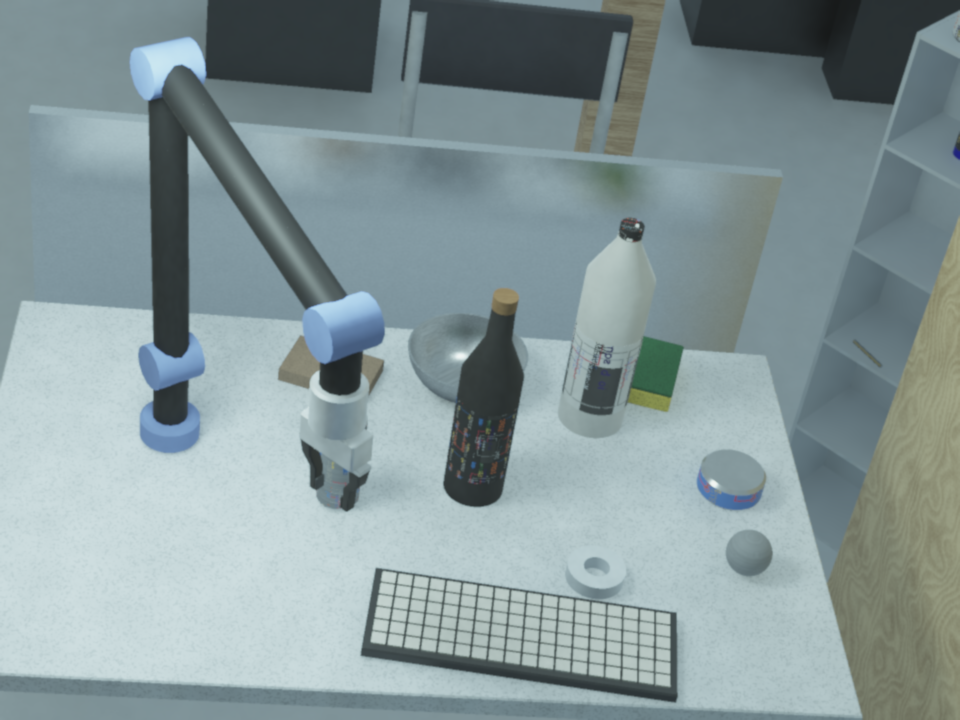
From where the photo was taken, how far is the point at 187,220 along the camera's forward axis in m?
2.053

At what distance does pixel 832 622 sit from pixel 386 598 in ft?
1.762

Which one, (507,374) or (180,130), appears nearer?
(180,130)

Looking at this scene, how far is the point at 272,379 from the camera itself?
2.359 m

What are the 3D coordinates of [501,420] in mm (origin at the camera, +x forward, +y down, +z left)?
(2135, 72, -26)

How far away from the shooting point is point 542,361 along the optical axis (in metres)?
2.462

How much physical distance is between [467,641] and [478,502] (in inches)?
9.38

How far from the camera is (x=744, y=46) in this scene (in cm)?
511.2

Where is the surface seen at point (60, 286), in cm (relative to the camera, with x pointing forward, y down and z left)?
(262.0, -10.7, 61.2)

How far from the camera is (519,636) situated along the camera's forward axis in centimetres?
204.1

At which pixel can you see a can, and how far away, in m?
(731,479), 2.270 m

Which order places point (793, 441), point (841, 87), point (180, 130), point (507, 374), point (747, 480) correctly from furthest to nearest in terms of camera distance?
point (841, 87) > point (793, 441) > point (747, 480) > point (507, 374) > point (180, 130)

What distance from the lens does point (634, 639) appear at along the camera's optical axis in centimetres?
206.0

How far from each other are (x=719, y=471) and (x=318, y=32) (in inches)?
101.37

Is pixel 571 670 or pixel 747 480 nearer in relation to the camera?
pixel 571 670

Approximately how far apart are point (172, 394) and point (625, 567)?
0.586 m

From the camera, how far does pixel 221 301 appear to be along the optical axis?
8.697 feet

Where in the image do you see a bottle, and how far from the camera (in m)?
[608, 335], 2.244 m

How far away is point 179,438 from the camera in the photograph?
2.209 meters
